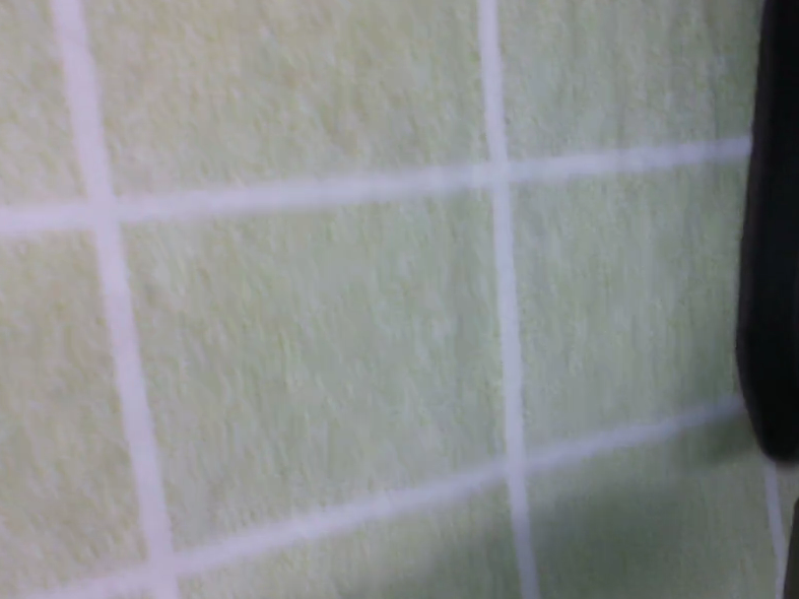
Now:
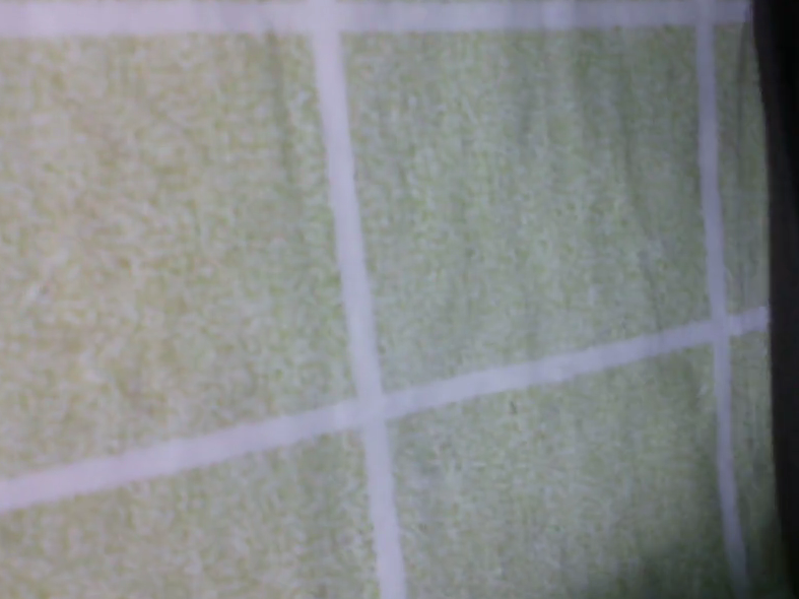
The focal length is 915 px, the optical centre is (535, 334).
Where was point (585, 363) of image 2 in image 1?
[667, 157]
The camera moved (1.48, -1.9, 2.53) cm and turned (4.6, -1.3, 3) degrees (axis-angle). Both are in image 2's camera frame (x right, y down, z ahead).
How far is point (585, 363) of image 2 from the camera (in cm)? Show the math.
Match in image 1: (667, 157)
Lens distortion: small
Without the rotation = (667, 157) rotated by (-4.6, 1.3, -3) degrees = (679, 225)
Shift in y = 225 - 363 = -138 px
Pixels from centre = 225 - 334 = -109 px
Depth = (focal length × move down - pixels from centre × move ahead) / shift = (915 × (-1.9) - (-109) × 2.53) / (-138) = (-1738.5 - (-275.77)) / (-138) = -1462.73 / (-138) = 10.6 cm
